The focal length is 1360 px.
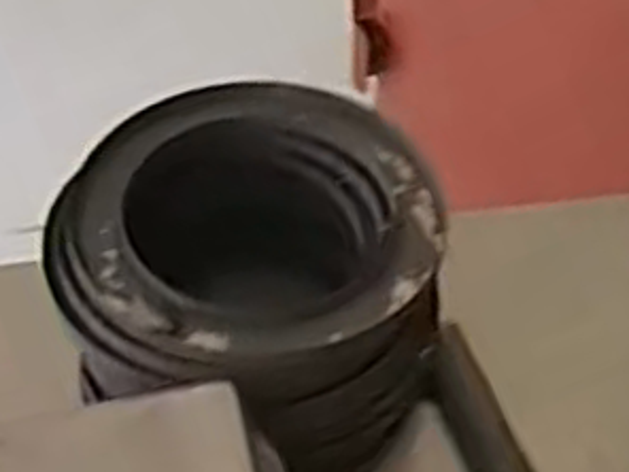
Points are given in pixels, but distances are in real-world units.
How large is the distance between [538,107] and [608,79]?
0.118 metres

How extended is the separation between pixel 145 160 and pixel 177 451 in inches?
6.96

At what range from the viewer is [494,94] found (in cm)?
132.9

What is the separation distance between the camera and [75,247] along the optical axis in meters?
0.675

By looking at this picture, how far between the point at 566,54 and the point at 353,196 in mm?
561

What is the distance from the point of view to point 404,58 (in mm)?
1396

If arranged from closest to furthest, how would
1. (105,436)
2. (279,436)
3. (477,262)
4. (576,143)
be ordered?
(105,436) < (279,436) < (477,262) < (576,143)

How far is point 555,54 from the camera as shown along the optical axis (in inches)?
48.77

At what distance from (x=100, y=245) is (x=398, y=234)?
0.144 metres

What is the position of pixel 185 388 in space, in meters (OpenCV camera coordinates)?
(-0.058, 0.068, 0.612)

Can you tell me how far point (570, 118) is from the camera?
1.283 m

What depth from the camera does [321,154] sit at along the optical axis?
706mm

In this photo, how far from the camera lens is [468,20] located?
129.7 centimetres

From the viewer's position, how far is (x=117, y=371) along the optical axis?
0.632 metres

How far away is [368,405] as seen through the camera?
2.275ft

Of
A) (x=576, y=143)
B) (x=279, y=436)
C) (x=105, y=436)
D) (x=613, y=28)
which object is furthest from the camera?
(x=576, y=143)

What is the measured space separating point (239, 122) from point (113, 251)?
0.102m

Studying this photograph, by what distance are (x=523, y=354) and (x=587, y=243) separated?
0.293ft

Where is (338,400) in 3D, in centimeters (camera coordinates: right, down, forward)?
(1.2, 8.2, 67.6)

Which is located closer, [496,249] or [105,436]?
[105,436]

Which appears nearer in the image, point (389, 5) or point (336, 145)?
point (336, 145)

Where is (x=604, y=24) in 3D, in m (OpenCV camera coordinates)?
(0.246, -0.179, 1.146)

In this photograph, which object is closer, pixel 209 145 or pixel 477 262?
pixel 209 145
